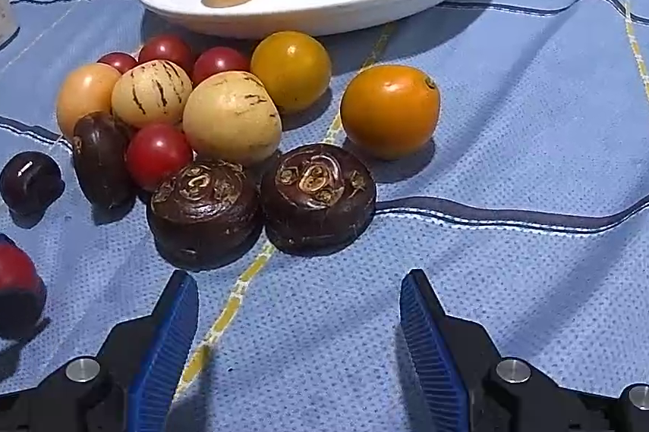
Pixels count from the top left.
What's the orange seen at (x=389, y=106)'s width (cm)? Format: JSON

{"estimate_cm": 3.8}

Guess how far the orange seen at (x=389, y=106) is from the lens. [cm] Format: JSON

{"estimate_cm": 16.8}

